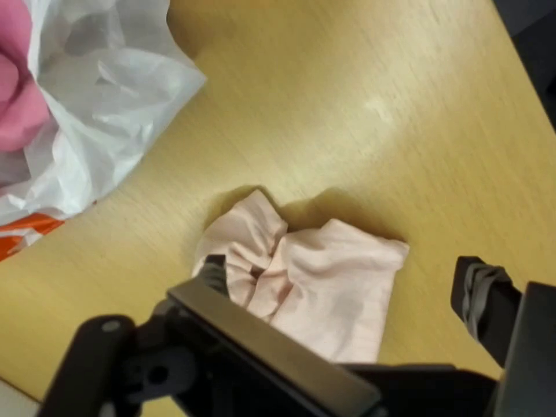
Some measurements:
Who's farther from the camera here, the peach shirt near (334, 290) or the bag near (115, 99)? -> peach shirt
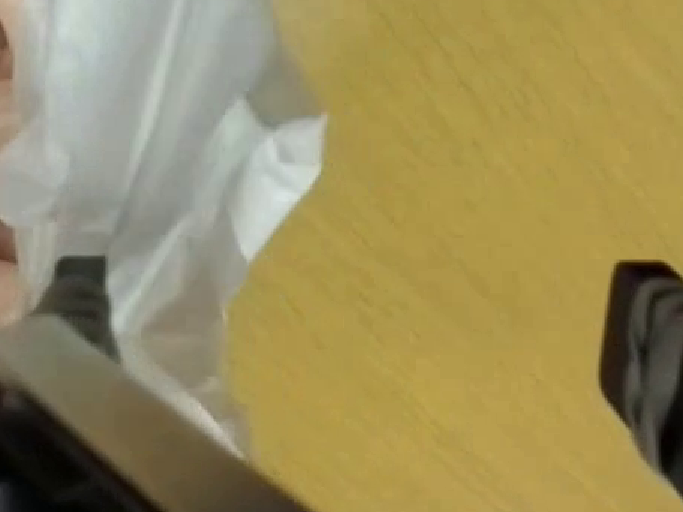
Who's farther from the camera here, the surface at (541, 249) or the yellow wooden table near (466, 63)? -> surface at (541, 249)
